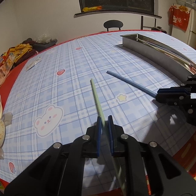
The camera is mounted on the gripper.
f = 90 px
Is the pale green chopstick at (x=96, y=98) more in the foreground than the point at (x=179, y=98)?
no
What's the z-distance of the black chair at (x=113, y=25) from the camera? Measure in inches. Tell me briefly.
Along the camera's viewing axis, the black chair at (x=113, y=25) is 34.2 inches out.
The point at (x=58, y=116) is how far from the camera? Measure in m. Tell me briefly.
The camera sees the point at (x=58, y=116) at a depth of 0.146 meters.
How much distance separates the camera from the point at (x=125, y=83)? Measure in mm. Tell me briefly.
The z-distance from the camera to the point at (x=125, y=83) is 172 millimeters.
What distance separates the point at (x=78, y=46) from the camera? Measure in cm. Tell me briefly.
The distance between the lens and the point at (x=78, y=46) is 35.3 centimeters.
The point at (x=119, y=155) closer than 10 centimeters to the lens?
yes
